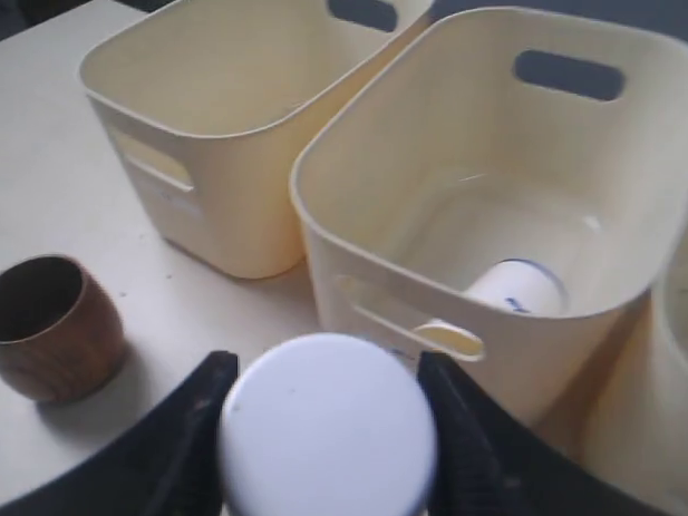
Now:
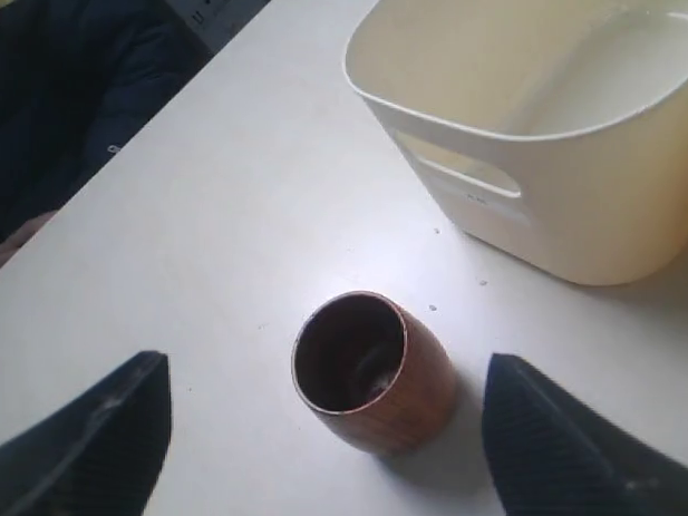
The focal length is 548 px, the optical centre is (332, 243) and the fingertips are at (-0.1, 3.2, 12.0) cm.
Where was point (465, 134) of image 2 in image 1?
[155, 129]
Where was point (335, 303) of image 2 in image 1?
[27, 263]
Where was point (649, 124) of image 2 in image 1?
[268, 143]
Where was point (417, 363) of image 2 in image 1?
[90, 308]
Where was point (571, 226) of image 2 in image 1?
[225, 218]
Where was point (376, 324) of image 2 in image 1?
[61, 286]
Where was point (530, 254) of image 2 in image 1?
[203, 250]
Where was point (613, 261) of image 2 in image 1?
[254, 255]
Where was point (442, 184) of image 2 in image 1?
[144, 185]
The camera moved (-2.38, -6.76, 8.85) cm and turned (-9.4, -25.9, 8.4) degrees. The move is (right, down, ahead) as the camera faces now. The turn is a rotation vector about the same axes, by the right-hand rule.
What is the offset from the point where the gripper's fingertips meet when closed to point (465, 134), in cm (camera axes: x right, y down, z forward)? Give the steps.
Match in image 1: (155, 129)
Lens distortion: small
With the camera's turn undone = (155, 129) rotated by (9.4, 25.9, -8.4) degrees = (385, 47)
Parallax in y = 47 - 134 = -87 px
Pixels from centre = 47 - 243 = -196 px
Depth = (focal length * move down - pixels from centre * move ahead) / parallax = (548 * (-6.76) - (-196) * 8.85) / (-87) = (-3704.48 - (-1734.6)) / (-87) = -1969.88 / (-87) = 22.6 cm
Right of the camera = (x - centre x) * depth / focal length = (465 - 332) * 22.6 / 548 = 5.5 cm
Down from the camera = (y - centre y) * depth / focal length = (134 - 243) * 22.6 / 548 = -4.5 cm
From the fingertips = (right, down, depth) - fingertips = (5.5, -4.5, 22.6) - (-0.1, 3.2, 12.0) = (5.6, -7.7, 10.6) cm
Would the fingertips close on that exact spot? no
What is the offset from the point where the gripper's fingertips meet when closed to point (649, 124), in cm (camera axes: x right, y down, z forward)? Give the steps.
Match in image 1: (268, 143)
Lens distortion: small
With the camera's turn undone = (268, 143) rotated by (9.4, 25.9, -8.4) degrees = (503, 30)
Parallax in x = 503 - 649 = -146 px
Pixels from centre = 503 - 332 = 171 px
Depth = (focal length * move right - pixels from centre * move ahead) / parallax = (548 * (-2.38) - 171 * 8.85) / (-146) = (-1304.24 - 1513.35) / (-146) = -2817.59 / (-146) = 19.3 cm
Right of the camera = (x - centre x) * depth / focal length = (649 - 332) * 19.3 / 548 = 11.2 cm
Down from the camera = (y - centre y) * depth / focal length = (124 - 243) * 19.3 / 548 = -4.2 cm
From the fingertips = (right, down, depth) - fingertips = (11.2, -4.2, 19.3) - (-0.1, 3.2, 12.0) = (11.3, -7.4, 7.3) cm
Would the fingertips close on that exact spot? no
